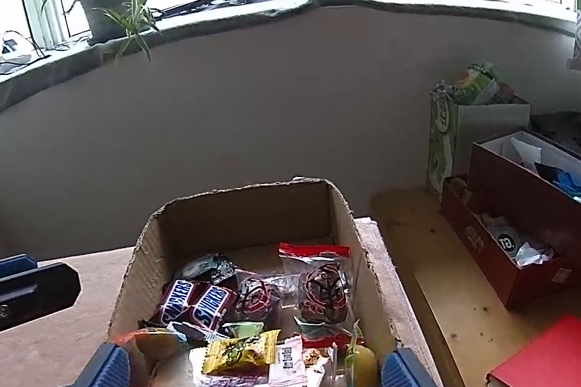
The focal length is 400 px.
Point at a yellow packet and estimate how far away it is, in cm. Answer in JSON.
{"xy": [251, 352], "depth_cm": 23.2}
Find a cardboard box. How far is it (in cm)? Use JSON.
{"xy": [535, 207], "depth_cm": 54.6}
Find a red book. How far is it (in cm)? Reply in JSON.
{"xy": [553, 378], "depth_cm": 40.7}
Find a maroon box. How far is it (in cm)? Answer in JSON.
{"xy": [517, 285], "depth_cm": 53.5}
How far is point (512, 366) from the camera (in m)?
0.459
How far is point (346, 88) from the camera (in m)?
0.748
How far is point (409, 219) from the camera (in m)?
0.807
